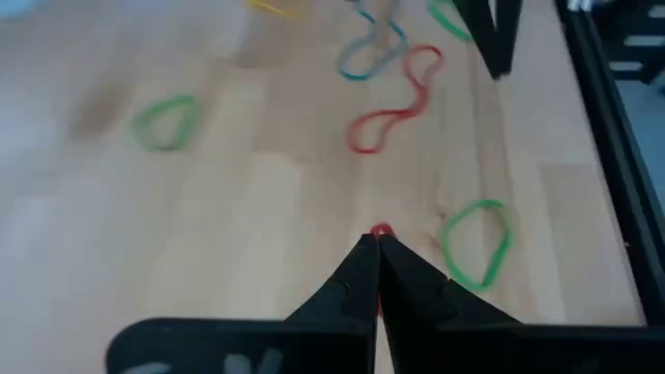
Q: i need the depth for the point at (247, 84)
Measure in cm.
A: 32.7 cm
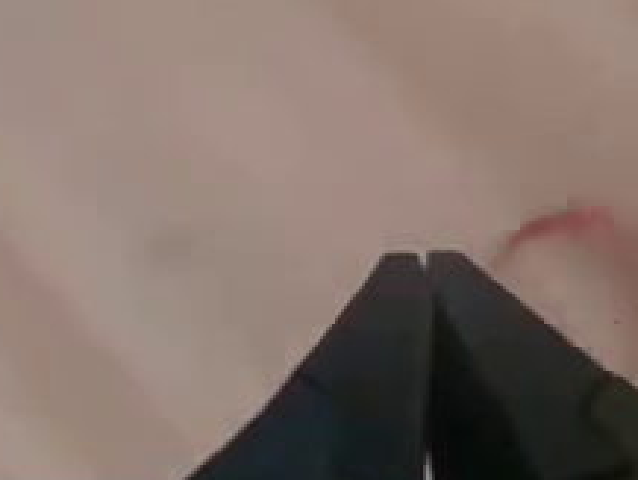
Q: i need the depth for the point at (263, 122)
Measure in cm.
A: 21.9 cm
